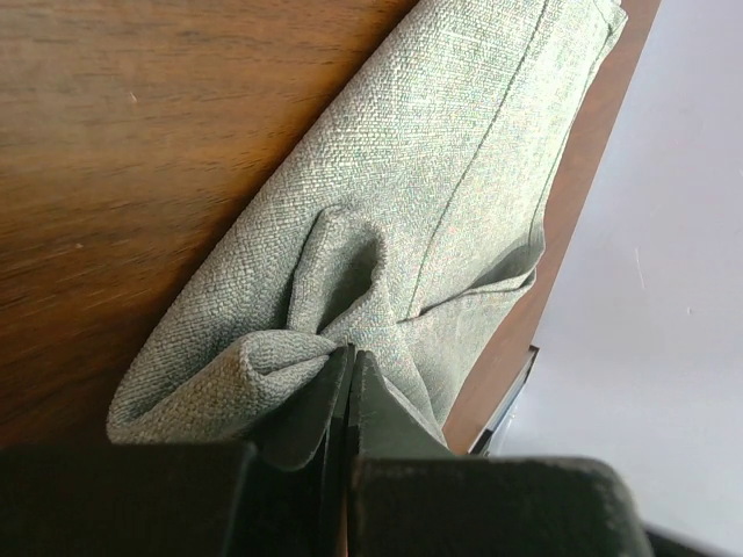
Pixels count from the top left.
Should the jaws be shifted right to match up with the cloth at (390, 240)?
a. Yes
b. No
a
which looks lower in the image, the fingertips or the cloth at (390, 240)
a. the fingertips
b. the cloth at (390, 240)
a
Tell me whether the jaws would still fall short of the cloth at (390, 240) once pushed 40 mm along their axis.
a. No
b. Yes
a
